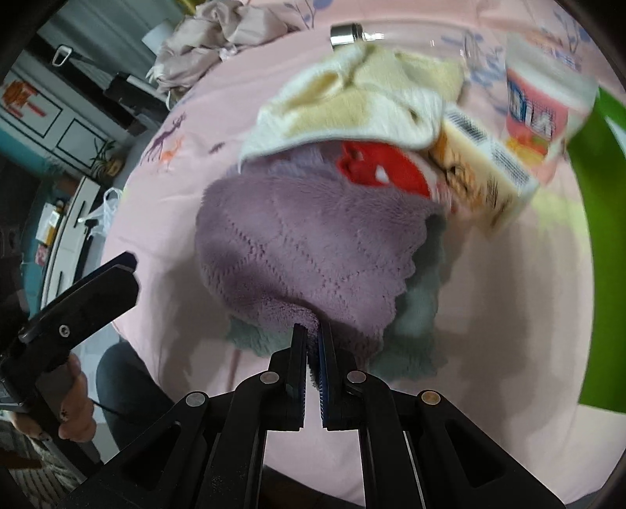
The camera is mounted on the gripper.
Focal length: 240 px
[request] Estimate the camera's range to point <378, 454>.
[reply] 1.7 in.
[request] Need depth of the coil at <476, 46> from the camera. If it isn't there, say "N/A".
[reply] N/A
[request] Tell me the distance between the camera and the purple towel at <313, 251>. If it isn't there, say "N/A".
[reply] 4.4 in.
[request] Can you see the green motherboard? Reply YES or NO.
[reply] NO.
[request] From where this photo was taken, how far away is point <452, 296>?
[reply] 4.7 in.
